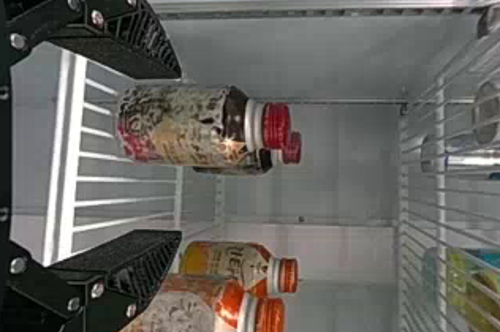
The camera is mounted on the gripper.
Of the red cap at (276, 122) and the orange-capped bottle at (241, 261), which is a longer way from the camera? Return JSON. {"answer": "orange-capped bottle"}
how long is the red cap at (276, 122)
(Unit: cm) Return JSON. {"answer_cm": 3.5}
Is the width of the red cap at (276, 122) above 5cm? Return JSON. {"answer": false}
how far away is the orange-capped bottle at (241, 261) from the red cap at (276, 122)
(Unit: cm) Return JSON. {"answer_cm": 18.2}
